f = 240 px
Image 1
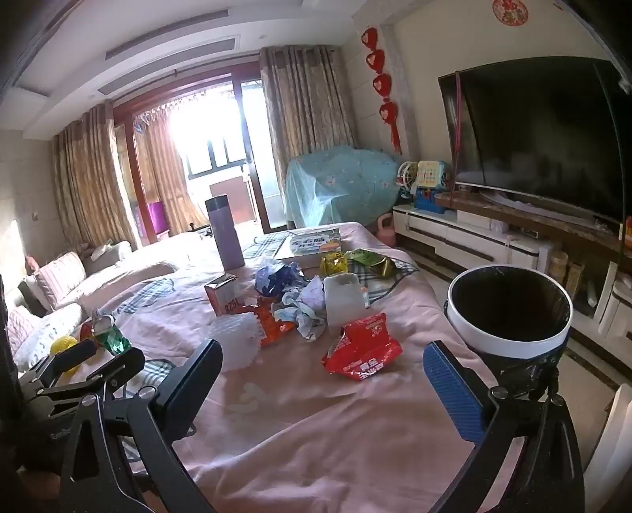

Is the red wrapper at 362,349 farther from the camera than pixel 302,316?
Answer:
No.
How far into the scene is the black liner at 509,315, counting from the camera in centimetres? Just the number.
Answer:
32.3
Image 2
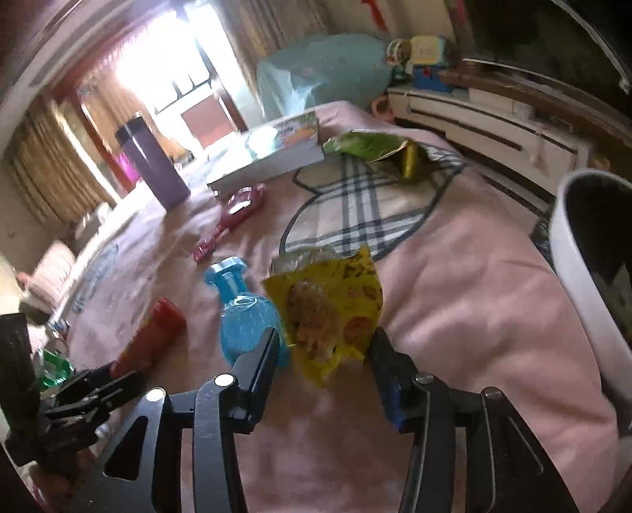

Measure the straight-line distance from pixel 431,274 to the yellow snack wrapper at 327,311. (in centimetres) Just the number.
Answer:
7.3
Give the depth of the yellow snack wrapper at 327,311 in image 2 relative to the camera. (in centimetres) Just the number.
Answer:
10.0
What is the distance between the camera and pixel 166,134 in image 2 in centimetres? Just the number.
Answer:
253.2
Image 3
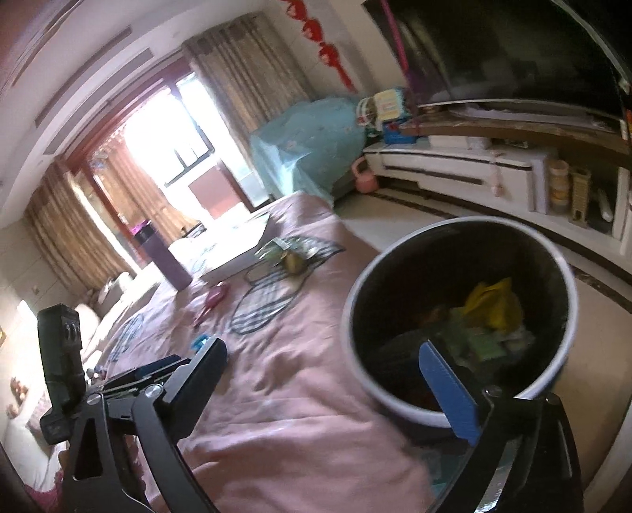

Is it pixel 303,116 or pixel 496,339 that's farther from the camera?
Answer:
pixel 303,116
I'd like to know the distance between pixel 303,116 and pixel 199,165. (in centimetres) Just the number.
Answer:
234.1
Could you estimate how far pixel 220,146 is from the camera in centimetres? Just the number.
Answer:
212.3
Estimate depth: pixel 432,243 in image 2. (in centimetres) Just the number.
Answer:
14.7
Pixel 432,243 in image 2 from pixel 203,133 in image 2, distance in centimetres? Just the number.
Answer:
365.4
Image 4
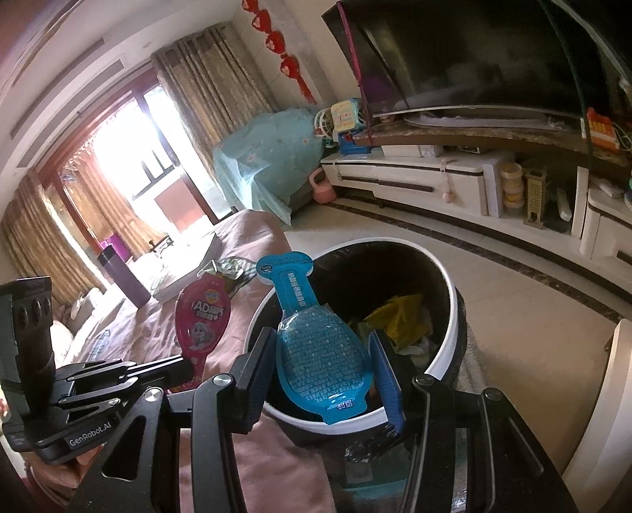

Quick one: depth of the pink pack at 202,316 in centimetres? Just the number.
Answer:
15.7
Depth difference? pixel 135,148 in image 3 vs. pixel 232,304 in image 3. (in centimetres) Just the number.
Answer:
212.6
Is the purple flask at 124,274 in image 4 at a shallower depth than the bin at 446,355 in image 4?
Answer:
No.
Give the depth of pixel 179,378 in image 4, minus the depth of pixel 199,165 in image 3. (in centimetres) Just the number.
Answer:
-301.8
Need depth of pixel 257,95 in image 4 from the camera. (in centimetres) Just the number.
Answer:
198.7
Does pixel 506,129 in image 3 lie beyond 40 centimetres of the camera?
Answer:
Yes.
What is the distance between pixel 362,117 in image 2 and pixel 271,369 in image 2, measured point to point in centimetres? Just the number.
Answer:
41.1
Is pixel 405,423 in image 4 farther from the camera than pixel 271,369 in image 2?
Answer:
No.
